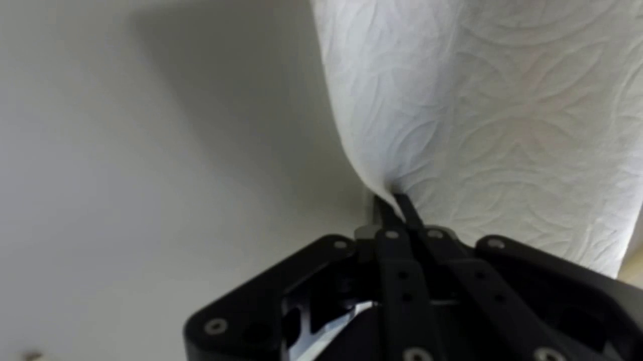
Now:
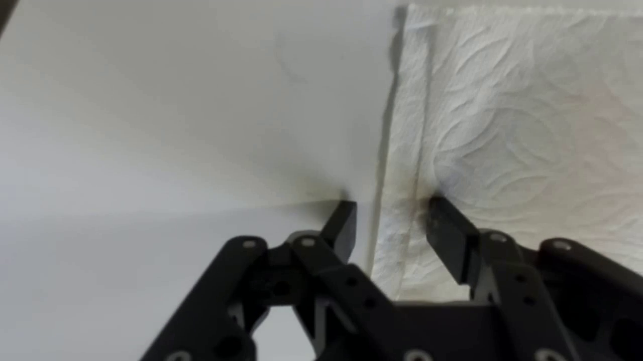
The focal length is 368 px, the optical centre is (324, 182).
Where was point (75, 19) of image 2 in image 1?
out of view
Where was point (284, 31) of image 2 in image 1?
out of view
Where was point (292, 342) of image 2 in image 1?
hidden
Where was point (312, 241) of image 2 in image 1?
on the gripper
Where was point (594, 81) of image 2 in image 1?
out of view
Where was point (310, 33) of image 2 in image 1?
out of view
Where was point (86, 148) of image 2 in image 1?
out of view
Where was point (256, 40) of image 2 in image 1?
out of view
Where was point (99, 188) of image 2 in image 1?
out of view
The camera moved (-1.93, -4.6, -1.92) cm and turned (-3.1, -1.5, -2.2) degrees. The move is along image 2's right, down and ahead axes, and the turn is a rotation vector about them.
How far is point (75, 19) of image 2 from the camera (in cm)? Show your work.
Match in image 1: out of view, so can't triangulate
Depth ≈ 11.6 cm
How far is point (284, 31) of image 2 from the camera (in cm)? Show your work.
Match in image 1: out of view, so can't triangulate
Depth ≈ 12.5 cm
